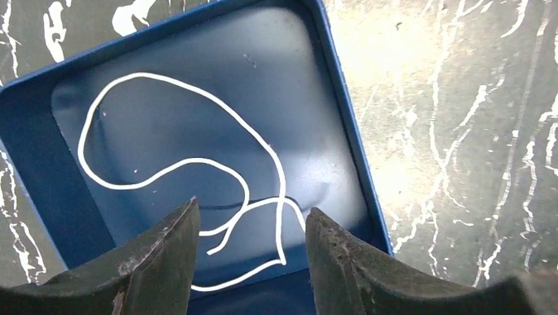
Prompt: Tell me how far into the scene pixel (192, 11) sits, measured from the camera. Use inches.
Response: Looks like 6.6 inches.

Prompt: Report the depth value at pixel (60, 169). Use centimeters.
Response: That's 22.3 centimeters.

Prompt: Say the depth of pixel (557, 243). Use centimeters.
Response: I'd say 26.5 centimeters.

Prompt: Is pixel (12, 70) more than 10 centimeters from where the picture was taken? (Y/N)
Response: Y

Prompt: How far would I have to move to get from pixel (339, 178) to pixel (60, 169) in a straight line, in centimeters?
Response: Close to 18.5 centimeters.

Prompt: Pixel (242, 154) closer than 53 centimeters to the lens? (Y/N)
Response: Y

